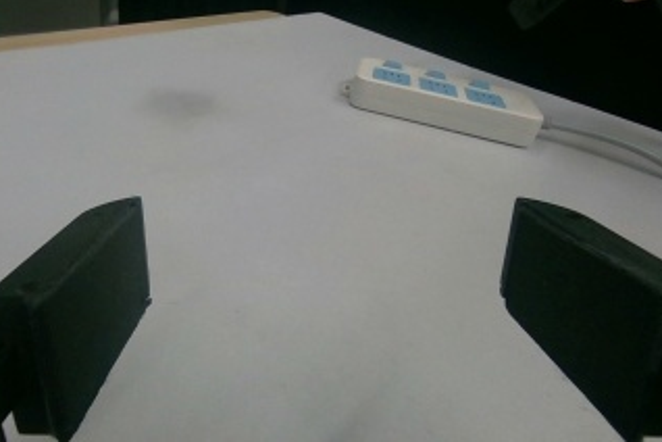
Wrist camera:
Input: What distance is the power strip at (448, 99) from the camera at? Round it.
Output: About 0.38 m.
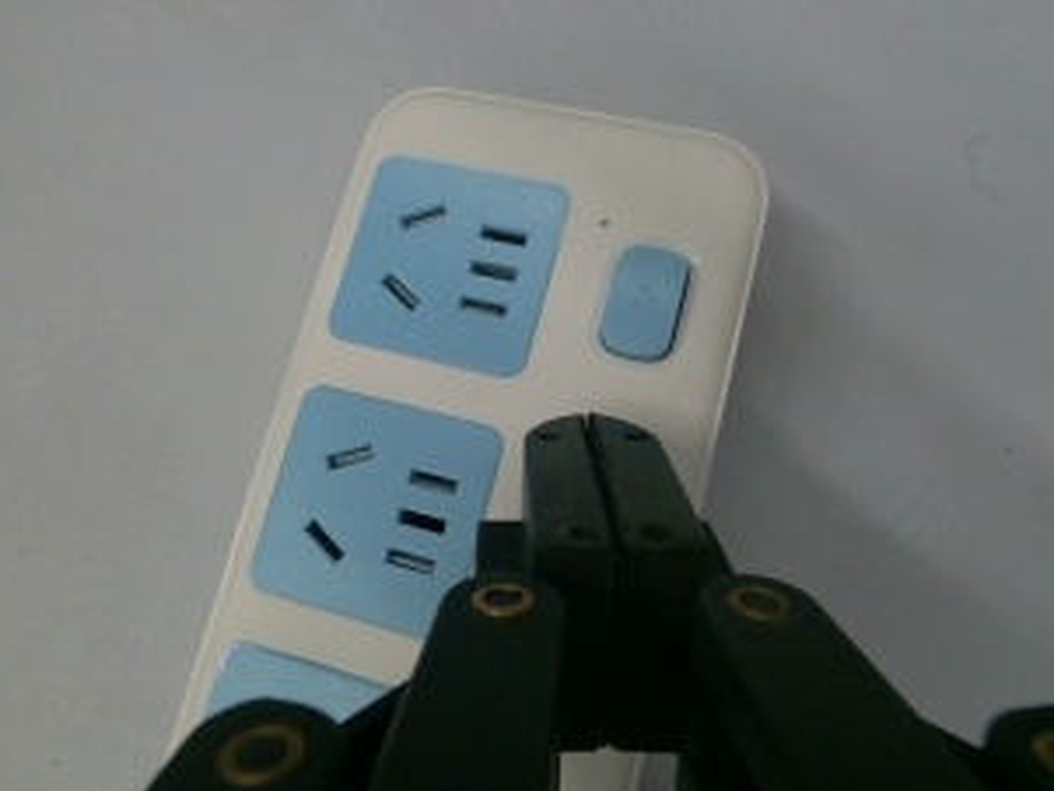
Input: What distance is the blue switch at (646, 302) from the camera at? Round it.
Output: About 0.12 m.
